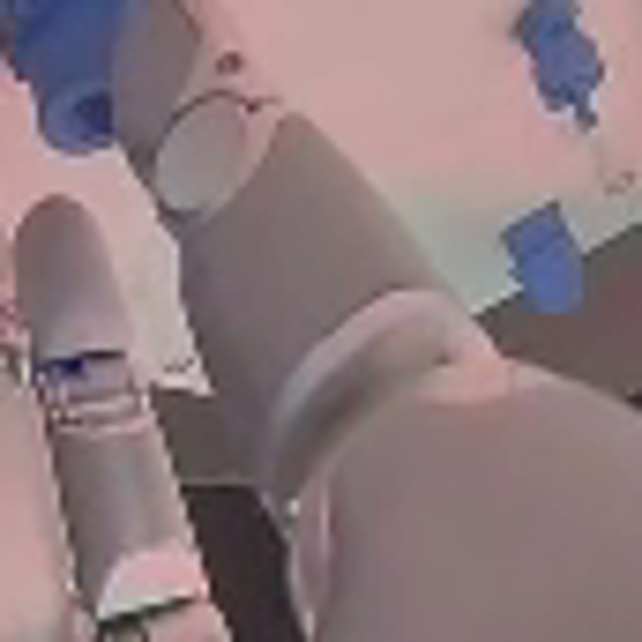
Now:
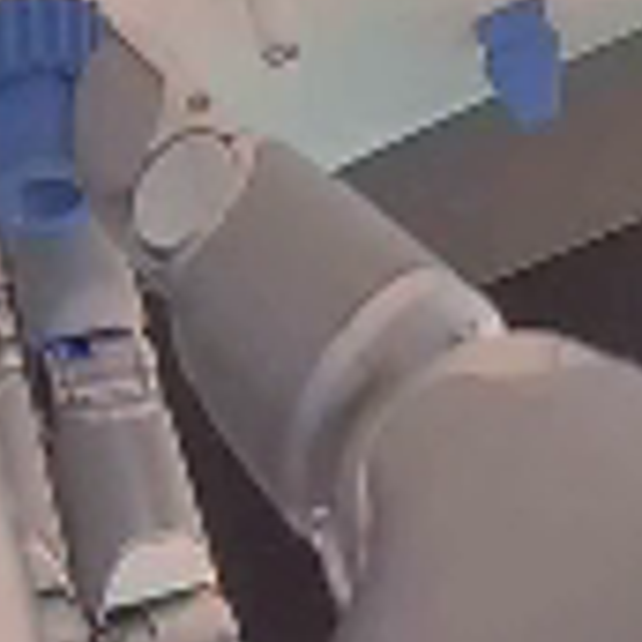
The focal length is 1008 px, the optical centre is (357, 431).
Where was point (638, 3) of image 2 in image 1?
out of view
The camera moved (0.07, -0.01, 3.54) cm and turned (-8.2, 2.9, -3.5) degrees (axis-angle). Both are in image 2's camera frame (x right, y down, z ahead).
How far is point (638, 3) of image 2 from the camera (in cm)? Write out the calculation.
Same point in image 1: out of view, so can't triangulate
Estimated depth ≈ 28.6 cm
